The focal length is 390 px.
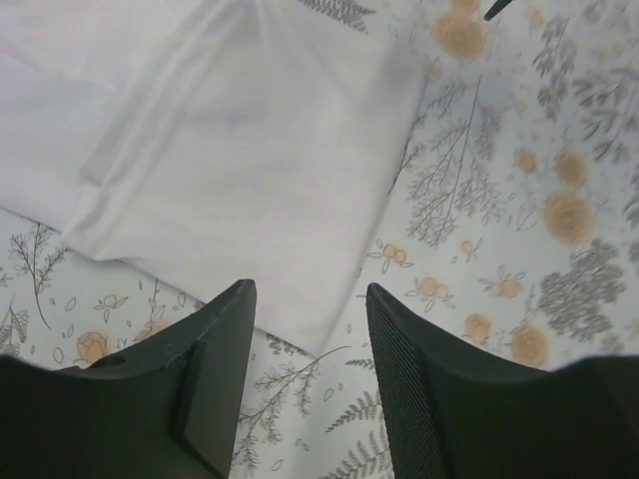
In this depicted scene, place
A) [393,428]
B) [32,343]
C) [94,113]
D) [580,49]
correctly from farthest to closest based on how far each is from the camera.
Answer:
1. [580,49]
2. [94,113]
3. [32,343]
4. [393,428]

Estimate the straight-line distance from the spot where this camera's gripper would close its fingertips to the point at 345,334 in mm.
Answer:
119

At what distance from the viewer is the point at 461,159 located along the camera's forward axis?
0.978 feet

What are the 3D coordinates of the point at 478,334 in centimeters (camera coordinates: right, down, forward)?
(11.6, 6.3, 26.9)

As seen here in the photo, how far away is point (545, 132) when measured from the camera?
313 millimetres

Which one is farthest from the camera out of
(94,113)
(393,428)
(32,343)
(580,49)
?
(580,49)

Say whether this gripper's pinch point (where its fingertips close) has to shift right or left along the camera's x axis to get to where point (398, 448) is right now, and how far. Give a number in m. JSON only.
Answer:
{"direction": "right", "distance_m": 0.022}

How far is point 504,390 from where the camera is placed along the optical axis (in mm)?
43

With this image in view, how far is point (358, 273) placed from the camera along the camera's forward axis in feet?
0.881

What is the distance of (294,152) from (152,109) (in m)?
0.105

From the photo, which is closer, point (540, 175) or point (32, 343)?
point (32, 343)

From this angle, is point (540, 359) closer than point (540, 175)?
Yes

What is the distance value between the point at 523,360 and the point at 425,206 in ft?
0.417

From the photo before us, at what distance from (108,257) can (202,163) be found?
8.8 cm

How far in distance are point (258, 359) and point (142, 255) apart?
101 mm

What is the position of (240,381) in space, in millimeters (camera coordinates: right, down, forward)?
(-23, 44, 123)

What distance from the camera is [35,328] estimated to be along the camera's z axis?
0.236 meters

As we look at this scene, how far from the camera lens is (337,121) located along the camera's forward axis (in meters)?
0.292

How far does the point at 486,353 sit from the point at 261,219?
203 millimetres

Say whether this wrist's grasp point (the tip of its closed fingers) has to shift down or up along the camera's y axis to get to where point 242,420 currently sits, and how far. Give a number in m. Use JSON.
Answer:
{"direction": "down", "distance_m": 0.091}

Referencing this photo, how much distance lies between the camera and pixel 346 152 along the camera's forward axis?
0.942 feet

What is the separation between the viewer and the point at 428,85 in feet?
1.013

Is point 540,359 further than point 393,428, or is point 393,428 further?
point 540,359

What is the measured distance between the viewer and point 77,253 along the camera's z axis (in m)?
0.249

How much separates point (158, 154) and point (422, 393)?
0.251 meters

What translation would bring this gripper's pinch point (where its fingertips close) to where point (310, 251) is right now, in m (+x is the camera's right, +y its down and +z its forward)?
(0.000, -0.012, 0.118)

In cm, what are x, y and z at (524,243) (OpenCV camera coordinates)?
(15.8, 0.1, 28.9)
